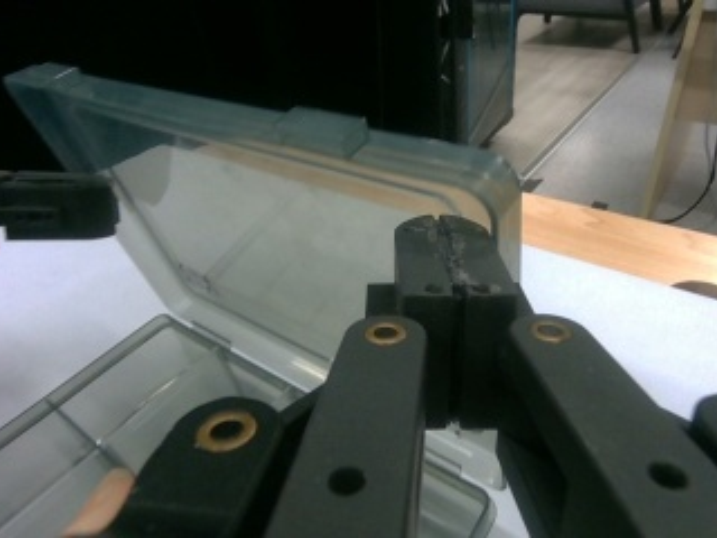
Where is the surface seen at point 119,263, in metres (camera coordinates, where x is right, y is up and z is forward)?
(-0.185, 0.004, 0.396)

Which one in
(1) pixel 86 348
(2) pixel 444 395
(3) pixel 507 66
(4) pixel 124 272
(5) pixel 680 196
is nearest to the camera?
(2) pixel 444 395

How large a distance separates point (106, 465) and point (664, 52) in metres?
3.369

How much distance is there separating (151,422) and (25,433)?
5.8 centimetres

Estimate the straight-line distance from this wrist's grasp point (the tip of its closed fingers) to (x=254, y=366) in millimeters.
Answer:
152

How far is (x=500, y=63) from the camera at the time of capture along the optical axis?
6.184ft

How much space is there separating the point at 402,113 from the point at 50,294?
1.205 metres

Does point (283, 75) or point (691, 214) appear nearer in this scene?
point (283, 75)

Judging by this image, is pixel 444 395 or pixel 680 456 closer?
pixel 680 456

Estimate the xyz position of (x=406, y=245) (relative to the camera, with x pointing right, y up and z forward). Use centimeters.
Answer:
(1.0, 0.5, 10.1)

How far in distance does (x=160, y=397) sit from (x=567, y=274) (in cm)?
24.5

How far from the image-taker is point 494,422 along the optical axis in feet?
0.278

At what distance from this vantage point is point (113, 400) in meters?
0.254

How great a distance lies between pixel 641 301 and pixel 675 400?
7.2 centimetres

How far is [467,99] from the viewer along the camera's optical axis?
1561 millimetres

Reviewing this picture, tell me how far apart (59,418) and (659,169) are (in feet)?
5.139

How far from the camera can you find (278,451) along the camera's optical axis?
2.37 inches

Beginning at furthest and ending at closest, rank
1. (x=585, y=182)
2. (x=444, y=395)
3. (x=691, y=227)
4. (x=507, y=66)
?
(x=507, y=66) > (x=585, y=182) > (x=691, y=227) > (x=444, y=395)

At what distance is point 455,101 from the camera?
151.7 cm

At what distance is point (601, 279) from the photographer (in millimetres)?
298

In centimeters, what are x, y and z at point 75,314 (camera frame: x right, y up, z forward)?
(-19.4, -3.2, 35.1)

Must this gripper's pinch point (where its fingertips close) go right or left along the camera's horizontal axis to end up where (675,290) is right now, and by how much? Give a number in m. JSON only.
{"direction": "right", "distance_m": 0.176}

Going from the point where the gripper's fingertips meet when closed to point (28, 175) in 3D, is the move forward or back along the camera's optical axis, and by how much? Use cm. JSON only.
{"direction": "forward", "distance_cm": 11.0}

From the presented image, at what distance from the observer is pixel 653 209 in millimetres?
1434

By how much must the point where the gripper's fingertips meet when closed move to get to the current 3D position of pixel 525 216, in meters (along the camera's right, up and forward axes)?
(0.123, 0.053, 0.290)

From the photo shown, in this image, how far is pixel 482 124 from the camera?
1.821m

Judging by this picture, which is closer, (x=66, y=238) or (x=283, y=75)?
(x=66, y=238)
